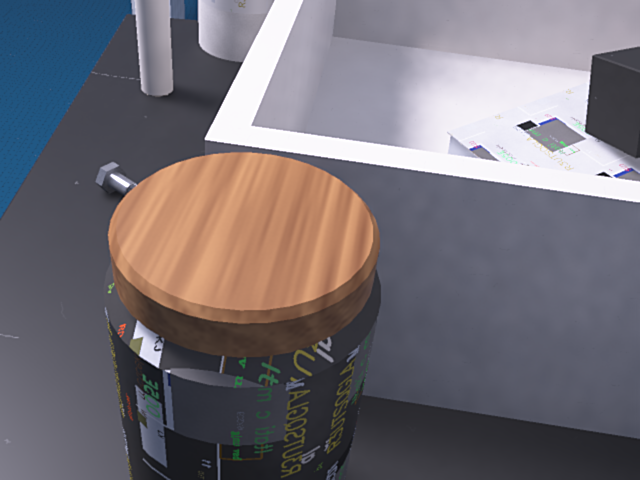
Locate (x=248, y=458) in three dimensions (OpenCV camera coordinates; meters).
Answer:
(-0.018, 0.056, 0.176)

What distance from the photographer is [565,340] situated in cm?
27.2

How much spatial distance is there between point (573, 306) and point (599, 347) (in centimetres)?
2.5

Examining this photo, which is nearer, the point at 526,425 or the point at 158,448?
the point at 158,448

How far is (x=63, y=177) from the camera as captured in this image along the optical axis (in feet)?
1.360

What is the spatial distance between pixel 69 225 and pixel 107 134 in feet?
0.322

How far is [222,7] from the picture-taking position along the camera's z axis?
21.04 inches

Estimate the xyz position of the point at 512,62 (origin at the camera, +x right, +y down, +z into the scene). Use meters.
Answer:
(0.168, -0.154, 0.601)

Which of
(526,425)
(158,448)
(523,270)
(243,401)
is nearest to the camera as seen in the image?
(243,401)

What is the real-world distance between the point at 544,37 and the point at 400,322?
0.404m

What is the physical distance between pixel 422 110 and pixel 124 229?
0.382 m

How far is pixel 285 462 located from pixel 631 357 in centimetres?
16.1

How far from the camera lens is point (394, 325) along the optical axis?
0.278 meters

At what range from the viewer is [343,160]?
233 millimetres

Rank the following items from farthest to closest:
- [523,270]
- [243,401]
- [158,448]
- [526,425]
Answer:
[526,425]
[523,270]
[158,448]
[243,401]

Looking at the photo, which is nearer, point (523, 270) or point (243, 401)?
point (243, 401)

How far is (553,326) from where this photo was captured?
268 mm

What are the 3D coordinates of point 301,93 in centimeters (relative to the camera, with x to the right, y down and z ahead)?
(-1.1, -8.7, 41.0)

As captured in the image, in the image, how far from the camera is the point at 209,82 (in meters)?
0.527

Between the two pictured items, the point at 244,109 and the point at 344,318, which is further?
the point at 244,109

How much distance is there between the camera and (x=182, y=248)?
0.537 ft

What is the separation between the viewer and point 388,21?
59.5 centimetres

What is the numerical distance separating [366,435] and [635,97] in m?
0.248
